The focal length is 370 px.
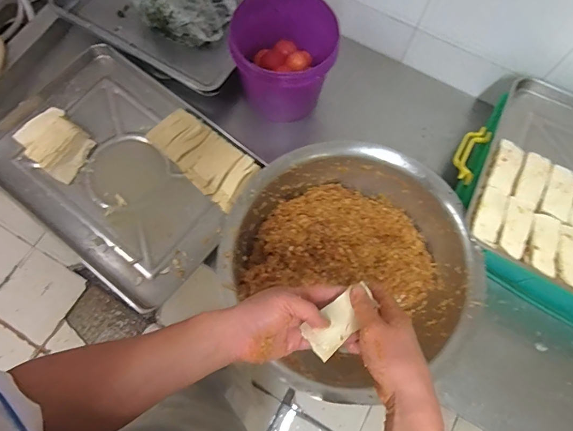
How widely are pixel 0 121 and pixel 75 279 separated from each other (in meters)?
0.789

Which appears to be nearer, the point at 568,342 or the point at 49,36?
the point at 568,342

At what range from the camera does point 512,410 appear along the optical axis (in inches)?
28.99

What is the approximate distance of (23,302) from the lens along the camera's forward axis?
54.97 inches

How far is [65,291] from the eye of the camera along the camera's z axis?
4.673 feet

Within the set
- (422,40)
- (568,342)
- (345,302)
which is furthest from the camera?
(422,40)

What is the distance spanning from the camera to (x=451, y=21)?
32.71 inches

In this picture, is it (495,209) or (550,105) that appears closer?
(495,209)

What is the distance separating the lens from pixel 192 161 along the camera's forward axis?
84.0 cm

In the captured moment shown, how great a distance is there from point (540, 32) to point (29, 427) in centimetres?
103.3

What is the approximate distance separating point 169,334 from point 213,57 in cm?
73.0

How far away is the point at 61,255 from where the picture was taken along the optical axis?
1.466 m

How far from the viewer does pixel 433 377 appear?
0.608 meters

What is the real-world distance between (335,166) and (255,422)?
1.025 m

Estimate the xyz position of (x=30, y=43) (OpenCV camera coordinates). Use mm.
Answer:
(-622, -417, 916)

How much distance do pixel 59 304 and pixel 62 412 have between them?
1.206 metres

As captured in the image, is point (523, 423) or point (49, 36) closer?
point (523, 423)

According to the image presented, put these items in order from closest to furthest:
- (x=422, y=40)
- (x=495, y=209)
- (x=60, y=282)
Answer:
1. (x=495, y=209)
2. (x=422, y=40)
3. (x=60, y=282)

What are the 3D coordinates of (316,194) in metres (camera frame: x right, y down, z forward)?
(0.064, -0.045, 0.792)

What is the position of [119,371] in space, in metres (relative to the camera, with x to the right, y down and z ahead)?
(-0.183, 0.172, 0.407)

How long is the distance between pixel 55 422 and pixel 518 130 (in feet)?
2.985

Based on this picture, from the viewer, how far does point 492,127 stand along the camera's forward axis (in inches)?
31.30

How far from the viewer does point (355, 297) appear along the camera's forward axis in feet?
1.507
